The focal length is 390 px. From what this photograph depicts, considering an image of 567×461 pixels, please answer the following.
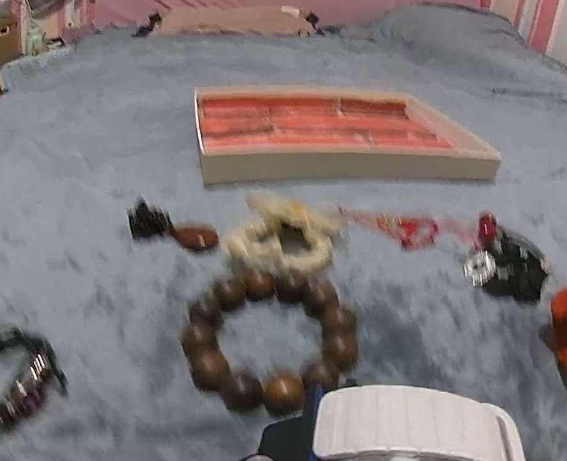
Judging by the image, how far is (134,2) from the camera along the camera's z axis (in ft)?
5.207

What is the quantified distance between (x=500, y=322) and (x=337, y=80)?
2.181 feet

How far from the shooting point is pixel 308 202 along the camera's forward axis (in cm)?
33.3

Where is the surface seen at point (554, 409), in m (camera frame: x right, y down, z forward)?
(0.154, 0.098, 0.167)

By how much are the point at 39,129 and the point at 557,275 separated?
0.664 m

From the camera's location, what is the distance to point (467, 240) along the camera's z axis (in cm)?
30.3

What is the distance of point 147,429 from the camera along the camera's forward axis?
0.156 metres

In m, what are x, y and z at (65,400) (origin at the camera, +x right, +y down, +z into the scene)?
(-0.113, 0.080, 0.163)

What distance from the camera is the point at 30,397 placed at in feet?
0.508

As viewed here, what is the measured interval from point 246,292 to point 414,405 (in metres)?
0.159

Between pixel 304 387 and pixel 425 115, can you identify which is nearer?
pixel 304 387

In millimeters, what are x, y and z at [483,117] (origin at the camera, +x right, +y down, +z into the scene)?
(384, -235, 681)

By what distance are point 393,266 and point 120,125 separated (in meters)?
0.410

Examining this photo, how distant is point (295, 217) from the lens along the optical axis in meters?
0.265

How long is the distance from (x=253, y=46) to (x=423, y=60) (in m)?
0.571

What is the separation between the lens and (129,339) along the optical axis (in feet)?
0.657

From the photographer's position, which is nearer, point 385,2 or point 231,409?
point 231,409

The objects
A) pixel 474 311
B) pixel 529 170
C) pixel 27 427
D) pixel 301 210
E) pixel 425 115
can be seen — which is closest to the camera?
pixel 27 427

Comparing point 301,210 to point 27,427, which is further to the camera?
point 301,210

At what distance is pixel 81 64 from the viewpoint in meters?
0.906

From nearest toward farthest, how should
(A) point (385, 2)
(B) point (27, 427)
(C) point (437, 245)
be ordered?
1. (B) point (27, 427)
2. (C) point (437, 245)
3. (A) point (385, 2)

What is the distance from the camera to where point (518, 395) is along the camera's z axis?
176 millimetres

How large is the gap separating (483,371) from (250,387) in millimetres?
130
